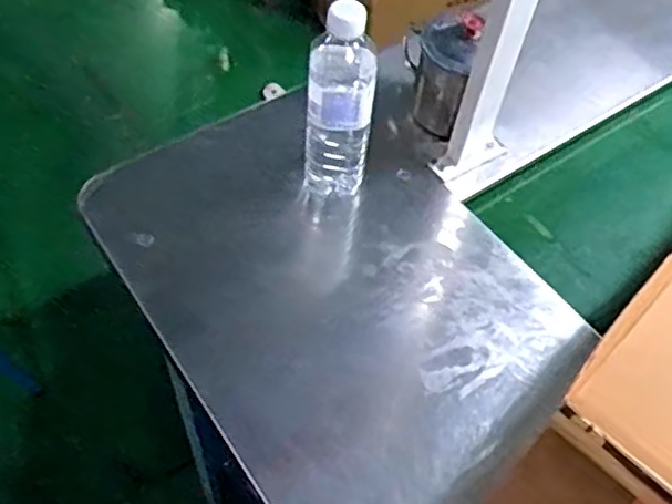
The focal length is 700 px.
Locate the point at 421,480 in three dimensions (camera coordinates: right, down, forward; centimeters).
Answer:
(6.9, 18.5, 57.8)

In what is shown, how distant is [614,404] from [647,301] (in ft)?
0.31

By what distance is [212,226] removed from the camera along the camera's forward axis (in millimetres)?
771

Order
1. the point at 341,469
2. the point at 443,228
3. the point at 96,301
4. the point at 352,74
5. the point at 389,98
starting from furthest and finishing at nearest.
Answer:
the point at 96,301 → the point at 389,98 → the point at 443,228 → the point at 352,74 → the point at 341,469

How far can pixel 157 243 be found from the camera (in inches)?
28.43

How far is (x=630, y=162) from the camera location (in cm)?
82.7

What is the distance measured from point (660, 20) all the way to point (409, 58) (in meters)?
0.38

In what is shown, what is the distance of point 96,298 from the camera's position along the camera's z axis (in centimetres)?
126.8

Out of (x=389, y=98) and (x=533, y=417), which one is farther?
(x=389, y=98)

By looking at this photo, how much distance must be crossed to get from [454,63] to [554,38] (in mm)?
210

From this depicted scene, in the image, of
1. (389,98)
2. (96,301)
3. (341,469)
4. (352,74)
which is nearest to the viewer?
(341,469)

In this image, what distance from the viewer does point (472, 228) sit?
743 millimetres

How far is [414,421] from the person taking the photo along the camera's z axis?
614 mm

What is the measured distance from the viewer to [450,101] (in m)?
0.78

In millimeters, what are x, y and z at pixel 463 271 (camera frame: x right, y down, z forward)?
(128, 20, 711)

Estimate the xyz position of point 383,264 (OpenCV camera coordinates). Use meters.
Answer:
(0.048, 0.012, 0.713)

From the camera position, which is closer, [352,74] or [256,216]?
[352,74]

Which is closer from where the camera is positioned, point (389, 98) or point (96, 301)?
point (389, 98)

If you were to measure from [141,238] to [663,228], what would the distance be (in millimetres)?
562

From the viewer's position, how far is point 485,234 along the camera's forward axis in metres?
0.74

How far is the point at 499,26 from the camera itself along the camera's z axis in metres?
0.64

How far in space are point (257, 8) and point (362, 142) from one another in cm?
156.0

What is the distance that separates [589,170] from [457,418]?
365 mm
